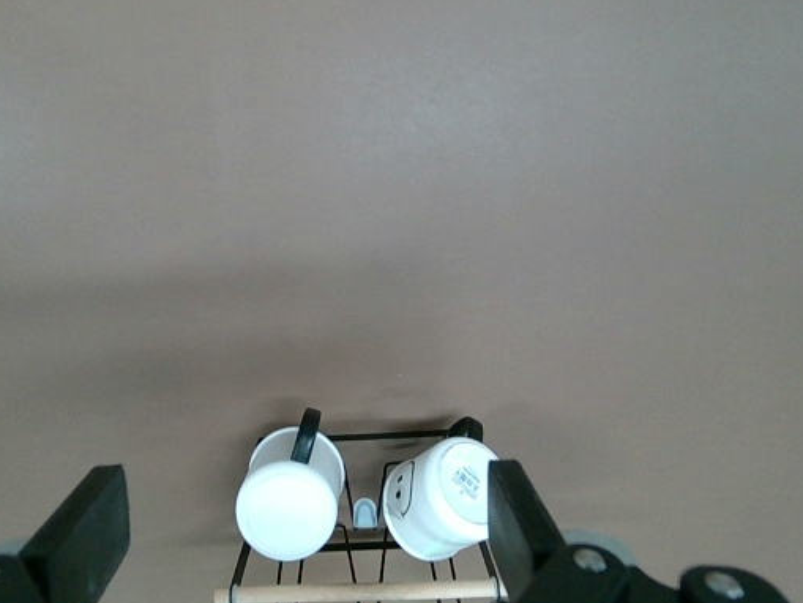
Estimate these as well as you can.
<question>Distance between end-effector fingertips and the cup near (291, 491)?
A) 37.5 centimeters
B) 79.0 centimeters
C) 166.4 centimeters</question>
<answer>A</answer>
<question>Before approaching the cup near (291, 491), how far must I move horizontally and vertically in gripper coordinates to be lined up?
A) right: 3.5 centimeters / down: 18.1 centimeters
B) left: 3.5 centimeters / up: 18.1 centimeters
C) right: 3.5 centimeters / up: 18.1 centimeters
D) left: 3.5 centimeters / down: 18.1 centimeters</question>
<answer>D</answer>
